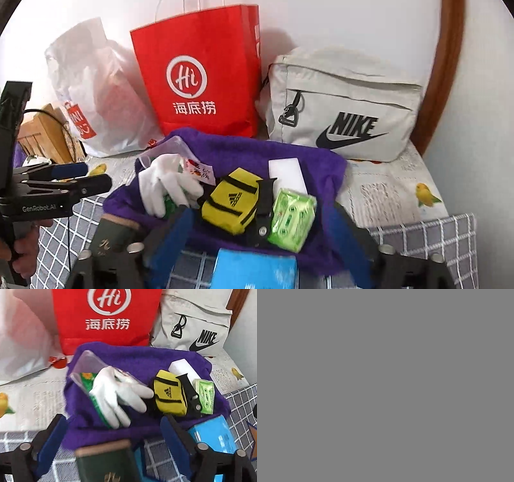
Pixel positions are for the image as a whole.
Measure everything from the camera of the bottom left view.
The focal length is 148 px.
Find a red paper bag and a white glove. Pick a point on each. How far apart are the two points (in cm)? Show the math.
Red paper bag: at (109, 296), depth ≈ 25.9 cm
White glove: at (119, 396), depth ≈ 24.8 cm
Offset across the image ≈ 19.1 cm
Depth offset = 25.9 - 24.8 = 1.1 cm
Total distance = sqrt(offset across the image^2 + depth offset^2) = sqrt(19.1^2 + 1.1^2) = 19.1 cm
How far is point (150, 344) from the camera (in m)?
0.42
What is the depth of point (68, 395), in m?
0.26
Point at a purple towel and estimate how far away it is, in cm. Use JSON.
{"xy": [140, 359], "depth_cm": 36.7}
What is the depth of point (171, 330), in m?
0.36
